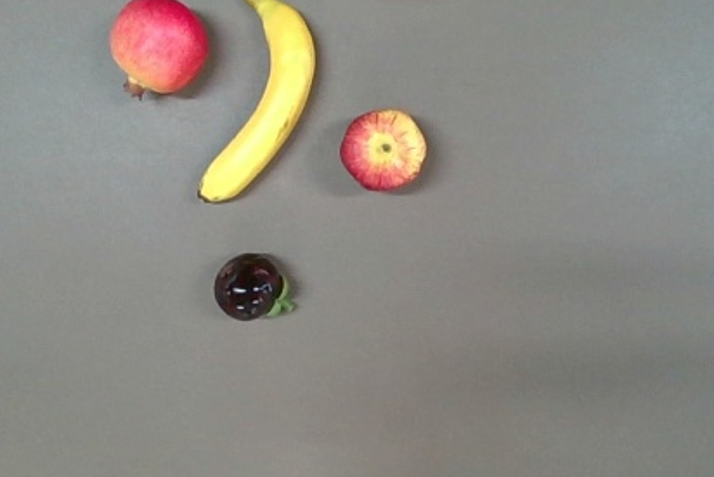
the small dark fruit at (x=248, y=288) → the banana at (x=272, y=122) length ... 14.6 centimeters
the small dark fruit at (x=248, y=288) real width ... 6.5 centimeters
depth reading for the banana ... 58.2 centimeters
